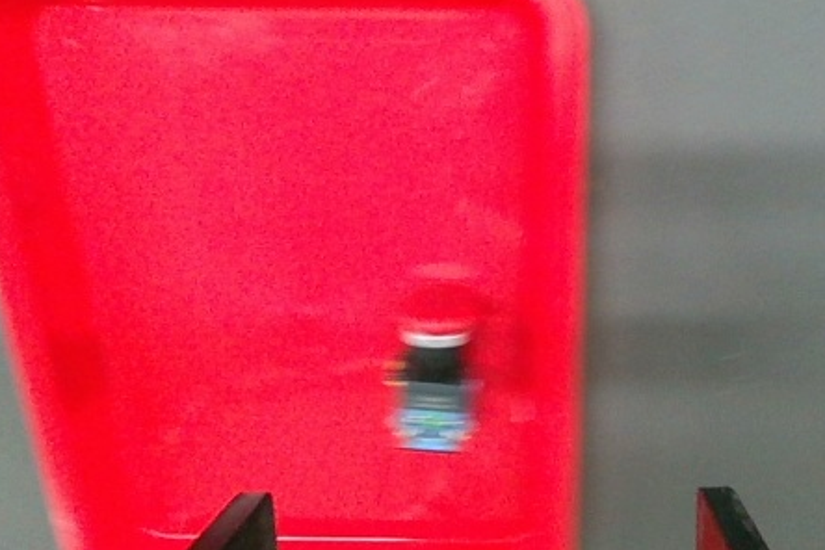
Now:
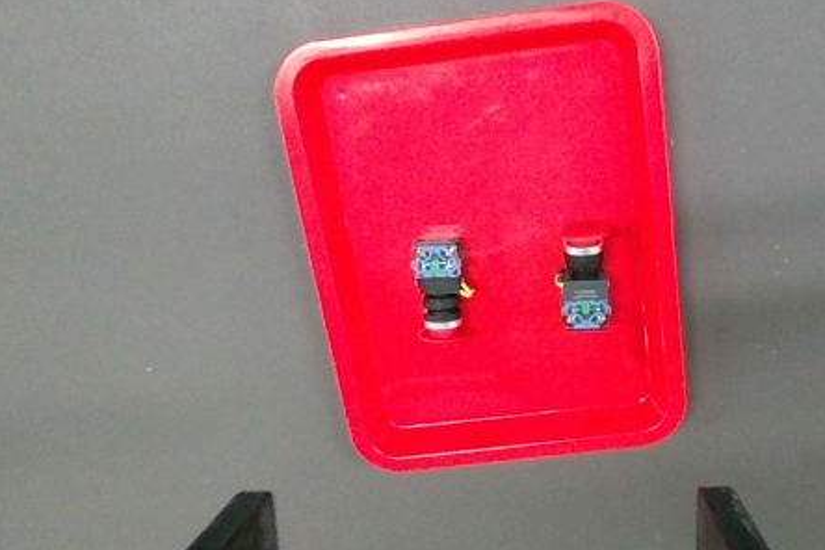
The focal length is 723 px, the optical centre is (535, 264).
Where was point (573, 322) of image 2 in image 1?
[415, 438]
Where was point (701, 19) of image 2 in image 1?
out of view
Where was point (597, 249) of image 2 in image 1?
[459, 340]
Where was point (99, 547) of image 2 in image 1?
out of view
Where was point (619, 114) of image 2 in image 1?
[517, 131]
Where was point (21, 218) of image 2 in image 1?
out of view
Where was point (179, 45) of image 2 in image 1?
out of view
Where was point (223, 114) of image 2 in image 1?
out of view
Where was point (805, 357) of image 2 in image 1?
[750, 509]
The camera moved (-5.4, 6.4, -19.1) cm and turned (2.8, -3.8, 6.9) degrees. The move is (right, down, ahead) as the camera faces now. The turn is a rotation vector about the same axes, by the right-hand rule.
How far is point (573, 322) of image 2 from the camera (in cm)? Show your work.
Match in image 1: (415, 438)
Lens distortion: small
Corrected for the turn = (415, 438) rotated by (-2.8, 3.8, -6.9) degrees = (486, 485)
Parallax in y = 485 - 322 = 163 px
Pixels from centre = 485 - 264 = 221 px
Depth = (focal length * move down - pixels from centre * move ahead) / parallax = (723 * 6.4 - 221 * (-19.1)) / 163 = (4627.2 - (-4221.1)) / 163 = 8848.3 / 163 = 54.3 cm
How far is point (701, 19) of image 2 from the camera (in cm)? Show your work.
Match in image 1: out of view, so can't triangulate
Estimated depth ≈ 50.5 cm
